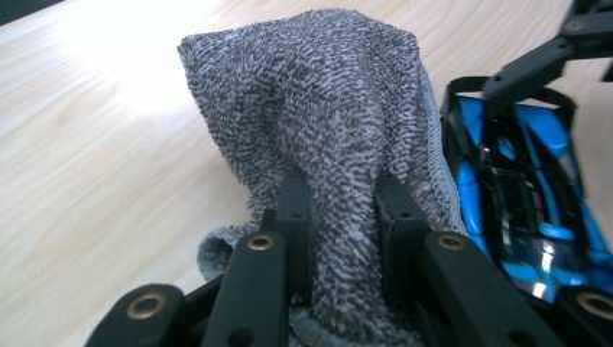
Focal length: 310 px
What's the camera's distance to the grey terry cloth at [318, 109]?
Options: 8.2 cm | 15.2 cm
8.2 cm
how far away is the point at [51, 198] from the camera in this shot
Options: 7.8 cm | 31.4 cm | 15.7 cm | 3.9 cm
15.7 cm
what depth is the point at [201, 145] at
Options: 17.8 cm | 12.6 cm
17.8 cm
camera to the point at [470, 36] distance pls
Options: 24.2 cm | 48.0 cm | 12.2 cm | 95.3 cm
24.2 cm
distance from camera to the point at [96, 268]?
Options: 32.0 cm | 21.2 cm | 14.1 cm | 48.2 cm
14.1 cm
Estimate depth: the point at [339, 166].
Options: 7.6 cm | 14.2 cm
7.6 cm
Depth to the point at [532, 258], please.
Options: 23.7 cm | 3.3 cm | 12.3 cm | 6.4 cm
12.3 cm
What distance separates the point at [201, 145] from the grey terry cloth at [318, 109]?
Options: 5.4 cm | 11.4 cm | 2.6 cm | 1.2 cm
11.4 cm
